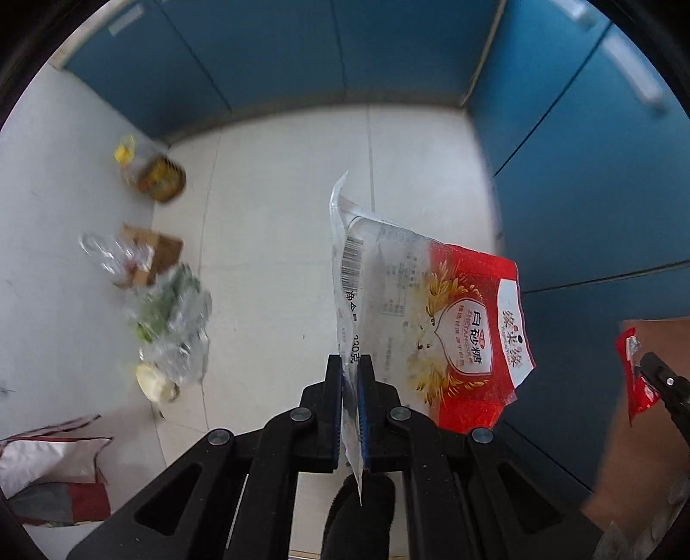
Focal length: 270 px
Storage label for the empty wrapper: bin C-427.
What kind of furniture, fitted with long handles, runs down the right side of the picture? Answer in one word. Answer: Cabinets
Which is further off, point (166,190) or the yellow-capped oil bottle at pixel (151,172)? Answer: Point (166,190) is deeper.
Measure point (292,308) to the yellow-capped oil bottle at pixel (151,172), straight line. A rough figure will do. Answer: Roughly 71 cm.
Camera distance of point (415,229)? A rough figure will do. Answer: Roughly 75 cm.
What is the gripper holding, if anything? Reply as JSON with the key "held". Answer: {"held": "red and clear plastic food package"}
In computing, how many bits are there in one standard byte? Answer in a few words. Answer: Eight bits
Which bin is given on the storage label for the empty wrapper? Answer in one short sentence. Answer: The label gives bin C-427.
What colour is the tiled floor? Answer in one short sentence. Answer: The floor is white.
